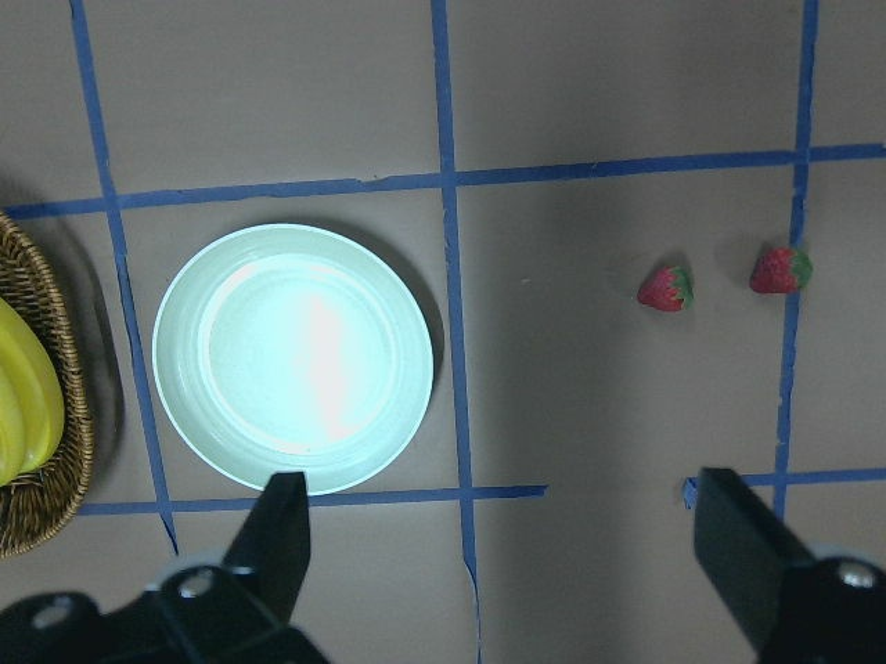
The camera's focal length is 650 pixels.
### Does the TCP fall short of the plate at [294, 358] after 20 cm along its heading?
(A) Yes
(B) No
(A)

### Determine if the end effector, advanced 60 cm along its pointing direction, would still be short of the strawberry at [666, 291].
(A) No
(B) Yes
(A)

### The gripper needs to line up with the plate at [294, 358]; what side-to-side move does that take?
(A) right by 13 cm
(B) left by 13 cm
(B)

